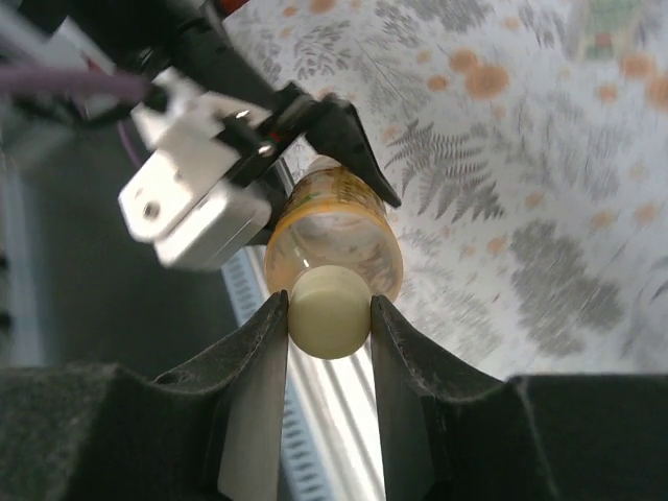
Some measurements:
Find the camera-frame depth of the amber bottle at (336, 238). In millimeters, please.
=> 170 mm.
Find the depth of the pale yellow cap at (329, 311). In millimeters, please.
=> 138 mm.
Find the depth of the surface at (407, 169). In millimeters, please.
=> 471 mm.
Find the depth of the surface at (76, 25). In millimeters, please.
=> 179 mm.
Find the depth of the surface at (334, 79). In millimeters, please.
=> 545 mm.
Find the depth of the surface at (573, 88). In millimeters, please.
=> 426 mm.
